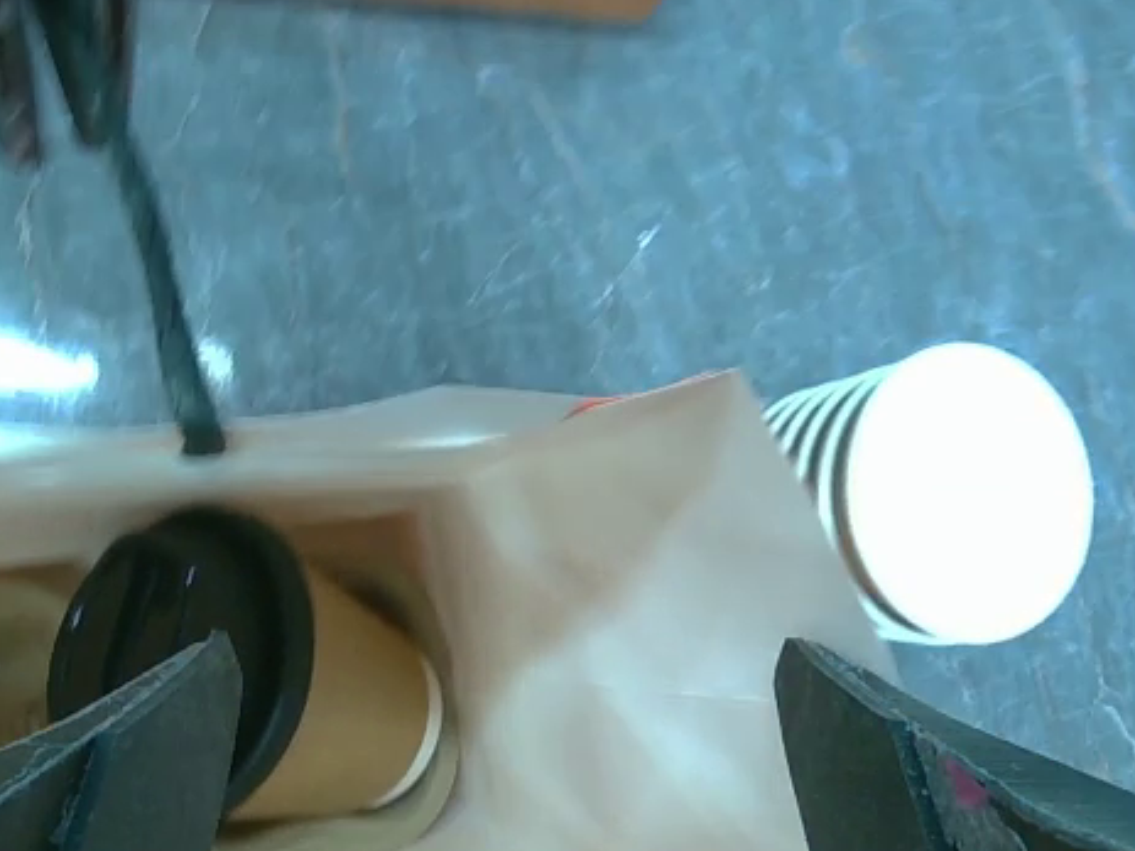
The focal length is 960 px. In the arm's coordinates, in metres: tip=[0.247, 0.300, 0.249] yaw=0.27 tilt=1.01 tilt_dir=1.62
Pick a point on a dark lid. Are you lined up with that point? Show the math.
Dark lid: pixel (177, 582)
Where the gripper would land if it went straight down: (305, 653)
Offset right in the image ≈ -0.049 m
Offset up in the image ≈ 0.020 m
Image right, in the arm's axes = (cos(yaw), sin(yaw)) = (cos(0.27), sin(0.27)) = (0.964, 0.267)
Image up, in the arm's axes = (-sin(yaw), cos(yaw)) = (-0.267, 0.964)
Move = offset right * image right + offset up * image up = -0.049 * (0.964, 0.267) + 0.020 * (-0.267, 0.964) = (-0.053, 0.006) m
New position = tip + move = (0.247, 0.300) + (-0.053, 0.006) = (0.194, 0.306) m
Distance to move = sqrt((-0.053)^2 + 0.006^2) = 0.053 m
Lined up (within 0.02 m)? 0.053 >= 0.02, so no
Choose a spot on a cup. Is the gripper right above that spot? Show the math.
Cup: pixel (942, 462)
Where the gripper would land if it went straight down: (305, 653)
Offset right in the image ≈ 0.160 m
Offset up in the image ≈ 0.055 m
Image right, in the arm's axes = (cos(yaw), sin(yaw)) = (cos(0.27), sin(0.27)) = (0.964, 0.267)
Image up, in the arm's axes = (-sin(yaw), cos(yaw)) = (-0.267, 0.964)
Move = offset right * image right + offset up * image up = 0.160 * (0.964, 0.267) + 0.055 * (-0.267, 0.964) = (0.140, 0.096) m
New position = tip + move = (0.247, 0.300) + (0.140, 0.096) = (0.387, 0.396) m
Distance to move = sqrt(0.140^2 + 0.096^2) = 0.170 m
Lined up (within 0.02 m)? 0.170 >= 0.02, so no
